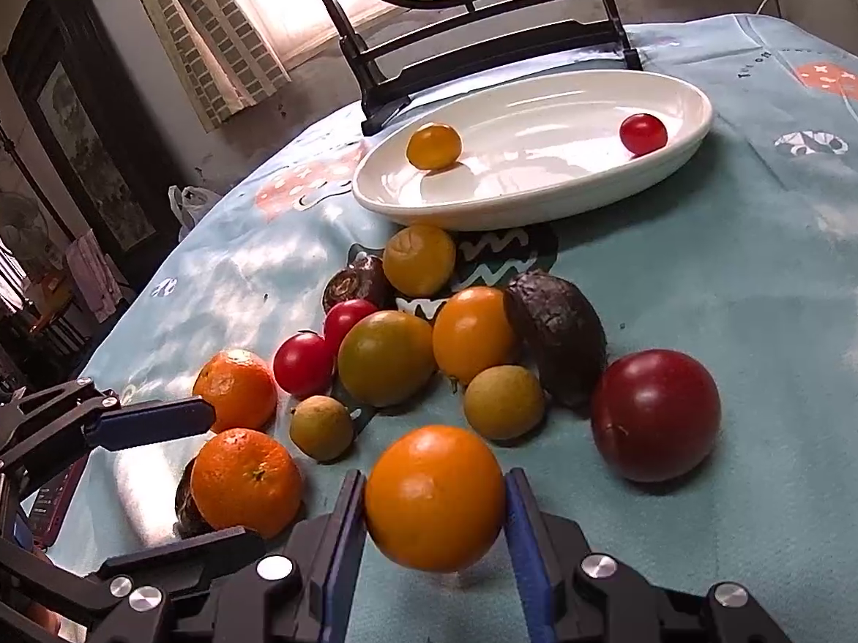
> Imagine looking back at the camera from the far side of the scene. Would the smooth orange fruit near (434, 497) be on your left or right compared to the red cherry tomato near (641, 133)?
right
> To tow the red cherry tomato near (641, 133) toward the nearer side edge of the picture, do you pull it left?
no
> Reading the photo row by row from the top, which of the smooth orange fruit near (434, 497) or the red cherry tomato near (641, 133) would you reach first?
the red cherry tomato
